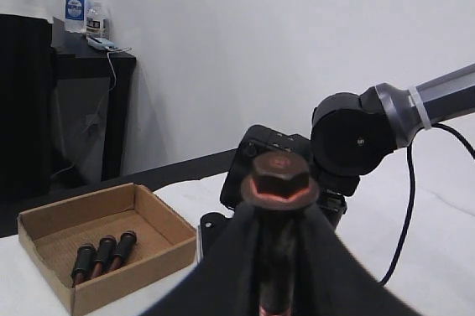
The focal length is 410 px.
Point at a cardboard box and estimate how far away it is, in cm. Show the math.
Location: (53, 230)
Edge pixels: (40, 270), (169, 208)
Size in the image = √((169 − 40)² + (270 − 208)²) = 143 px
True size ≈ 16.6 cm
Depth = focal length × true size / size in the image = 410 × 16.6 / 143 = 47.6 cm
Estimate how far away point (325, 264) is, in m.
0.083
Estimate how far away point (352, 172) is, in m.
0.346
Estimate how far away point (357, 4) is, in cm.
82.0
